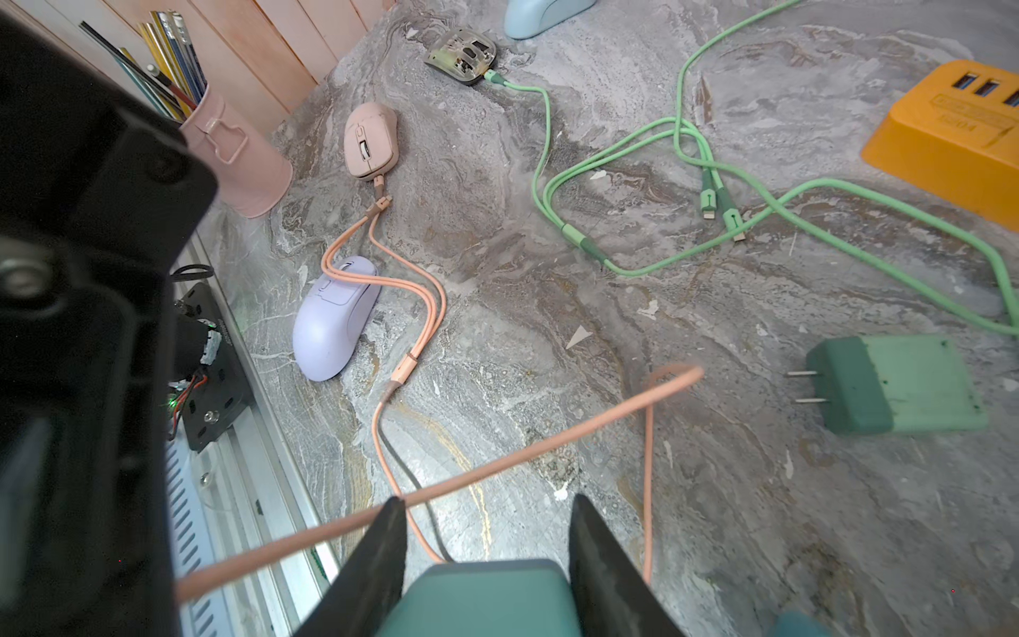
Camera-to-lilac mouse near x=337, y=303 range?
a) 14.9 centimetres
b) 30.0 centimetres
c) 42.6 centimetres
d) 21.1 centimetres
b
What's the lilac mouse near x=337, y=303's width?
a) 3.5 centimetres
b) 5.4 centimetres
b
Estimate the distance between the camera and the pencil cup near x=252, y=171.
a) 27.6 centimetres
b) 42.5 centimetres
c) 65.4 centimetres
b
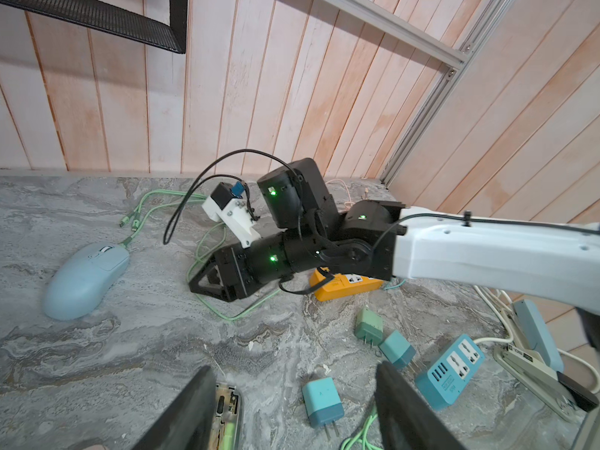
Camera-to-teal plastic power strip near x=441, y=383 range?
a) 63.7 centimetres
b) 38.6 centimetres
b
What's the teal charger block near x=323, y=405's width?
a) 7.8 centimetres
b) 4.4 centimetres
b
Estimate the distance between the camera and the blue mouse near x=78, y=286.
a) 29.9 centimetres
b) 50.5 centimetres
a
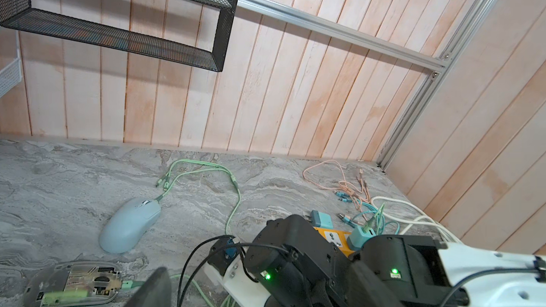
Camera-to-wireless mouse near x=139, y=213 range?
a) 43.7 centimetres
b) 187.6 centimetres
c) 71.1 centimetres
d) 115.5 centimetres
a
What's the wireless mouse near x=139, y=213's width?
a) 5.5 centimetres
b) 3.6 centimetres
a
